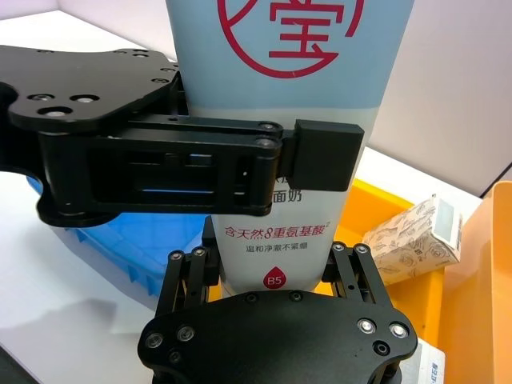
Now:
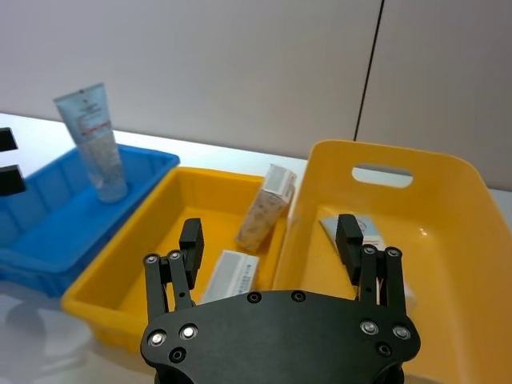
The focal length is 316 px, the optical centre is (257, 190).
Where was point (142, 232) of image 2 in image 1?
hidden
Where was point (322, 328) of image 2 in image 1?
on the gripper
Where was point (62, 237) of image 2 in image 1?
hidden
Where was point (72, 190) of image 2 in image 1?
hidden
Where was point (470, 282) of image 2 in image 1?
out of view
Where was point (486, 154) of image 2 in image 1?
out of view
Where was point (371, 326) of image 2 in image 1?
on the gripper
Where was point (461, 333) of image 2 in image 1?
out of view
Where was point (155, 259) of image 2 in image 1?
on the gripper
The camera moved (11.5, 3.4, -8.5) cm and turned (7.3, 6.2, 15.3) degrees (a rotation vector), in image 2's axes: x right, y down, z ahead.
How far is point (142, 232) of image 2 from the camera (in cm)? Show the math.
Same point in image 1: hidden, so can't triangulate
Estimated depth ≈ 36.8 cm
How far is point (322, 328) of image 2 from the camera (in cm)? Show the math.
Same point in image 1: it moves with the camera, so can't triangulate
Estimated depth ≈ 10.7 cm
